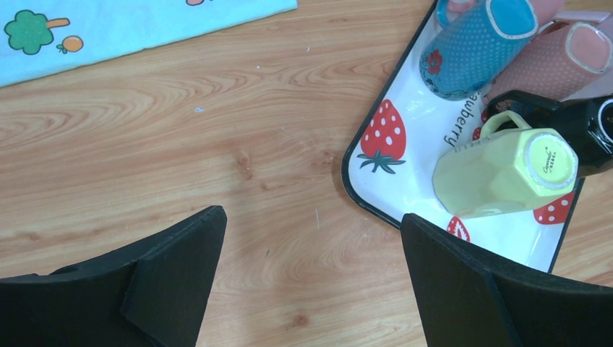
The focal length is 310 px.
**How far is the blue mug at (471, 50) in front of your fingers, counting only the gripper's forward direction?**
21.5 cm.

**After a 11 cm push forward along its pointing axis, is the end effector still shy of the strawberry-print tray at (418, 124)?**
Yes.

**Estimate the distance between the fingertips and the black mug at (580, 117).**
28.5 cm.

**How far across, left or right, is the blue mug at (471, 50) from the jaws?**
Right 15.6 cm.

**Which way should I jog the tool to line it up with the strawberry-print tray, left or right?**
Right.

